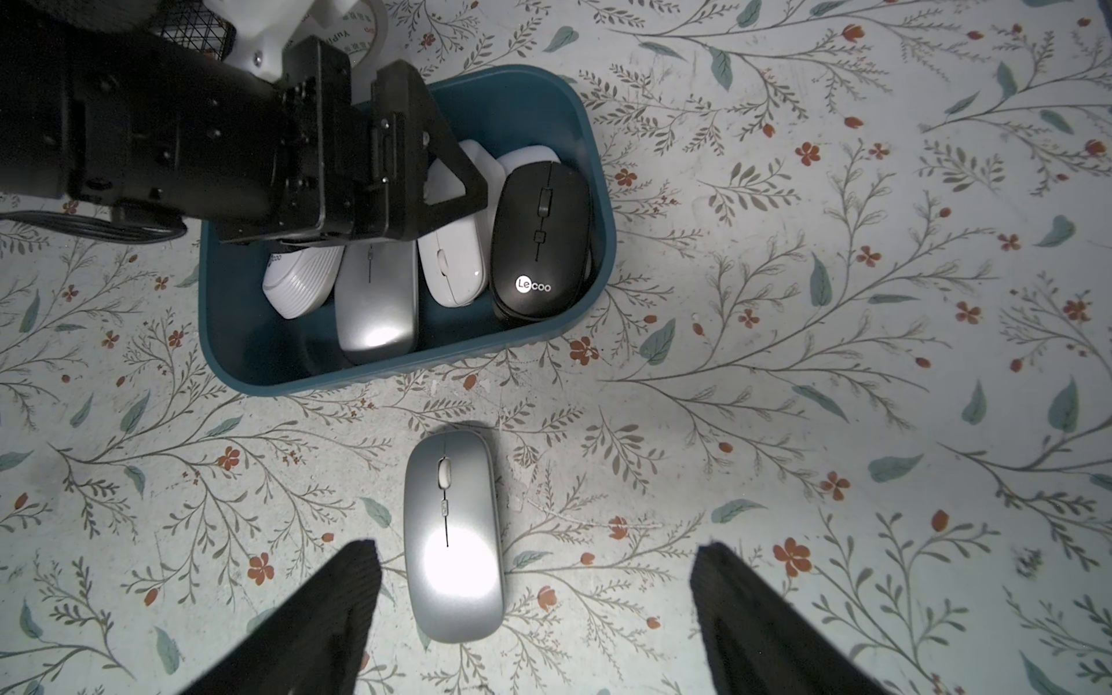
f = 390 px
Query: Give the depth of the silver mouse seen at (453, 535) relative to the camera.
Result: ~223 mm
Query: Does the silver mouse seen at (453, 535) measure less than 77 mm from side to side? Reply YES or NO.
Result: YES
